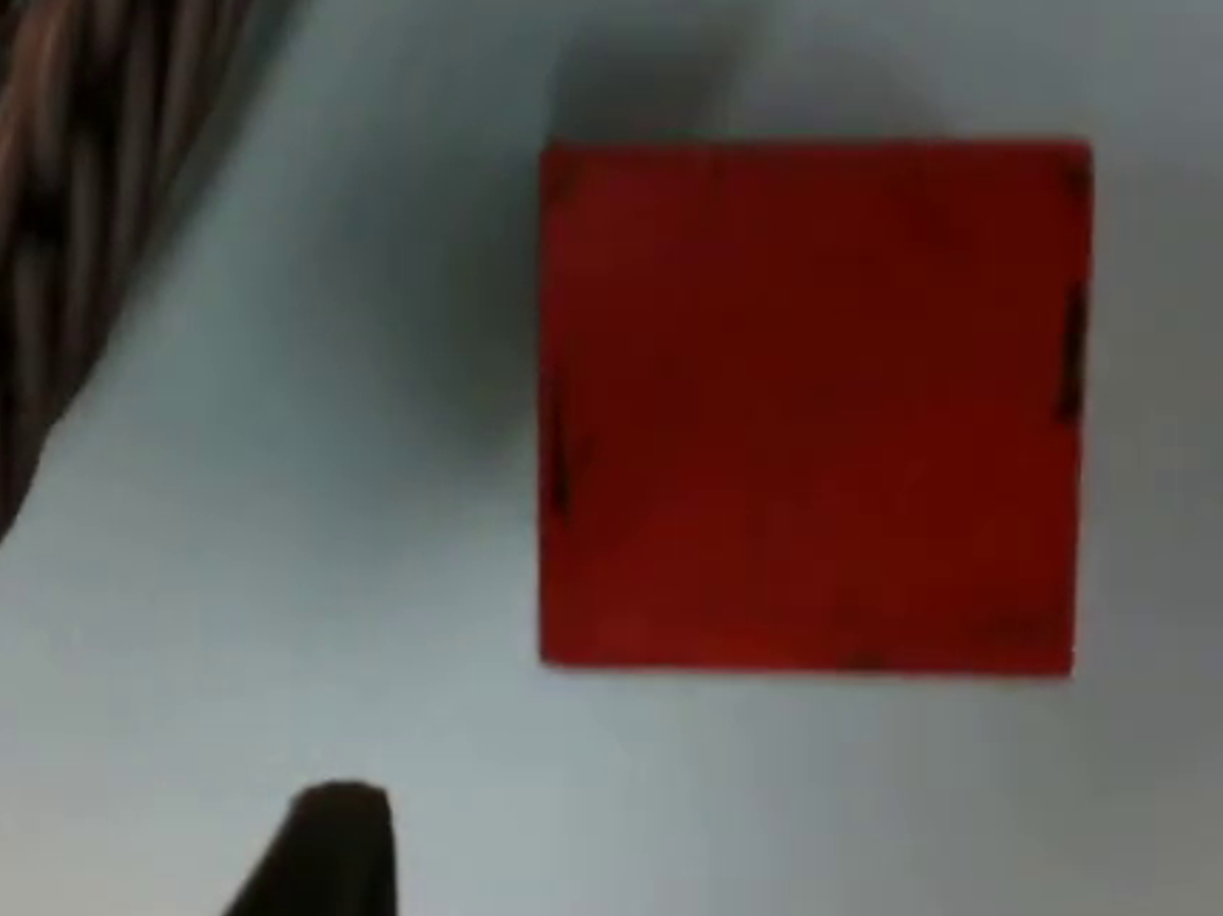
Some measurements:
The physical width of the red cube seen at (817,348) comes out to 0.049 m.
